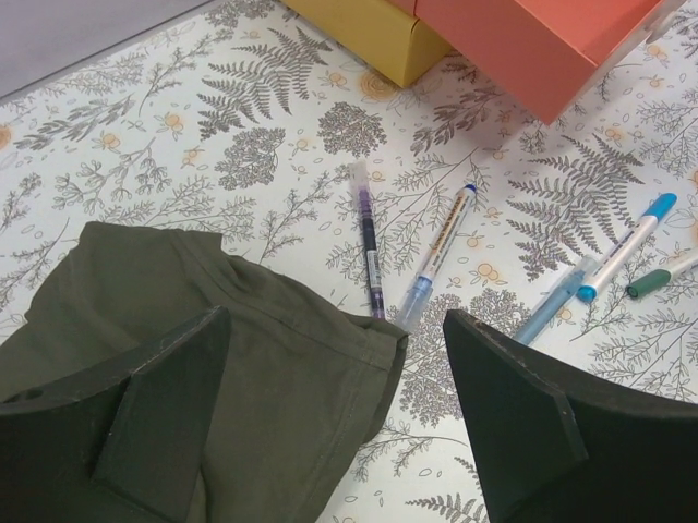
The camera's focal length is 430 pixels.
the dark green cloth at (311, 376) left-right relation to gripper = Left.
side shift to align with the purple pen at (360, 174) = Right by 17 mm.
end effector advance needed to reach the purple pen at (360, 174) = 203 mm.
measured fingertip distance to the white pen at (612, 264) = 269 mm.
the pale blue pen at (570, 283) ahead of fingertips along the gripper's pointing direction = 110 mm.
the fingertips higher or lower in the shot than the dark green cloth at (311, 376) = Higher.
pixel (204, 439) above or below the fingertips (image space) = Below.
